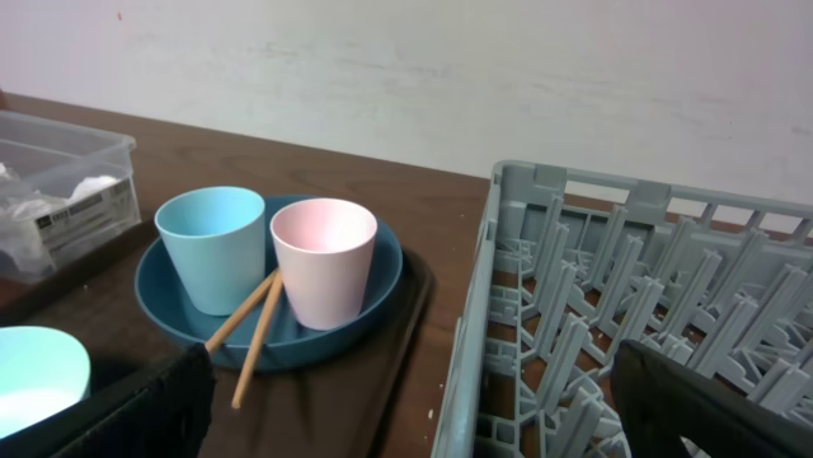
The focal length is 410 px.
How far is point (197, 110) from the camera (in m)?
0.696
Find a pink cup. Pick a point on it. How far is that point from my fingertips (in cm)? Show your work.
Where the fingertips would meet: pixel (401, 379), depth ≈ 9.5 cm
Pink cup: pixel (323, 228), depth ≈ 32.6 cm
Forward = object depth − fingertip depth = 32.6 − 9.5 = 23.1 cm
Right of the fingertips ≈ -6.2 cm
Down from the fingertips ≈ -3.4 cm
Total distance = √(forward² + right² + down²) = √(23.1² + (-6.2)² + (-3.4)²) = 24.2 cm
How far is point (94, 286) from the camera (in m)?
0.350
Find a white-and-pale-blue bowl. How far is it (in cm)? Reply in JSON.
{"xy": [43, 356], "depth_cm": 24.2}
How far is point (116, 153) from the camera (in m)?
0.368
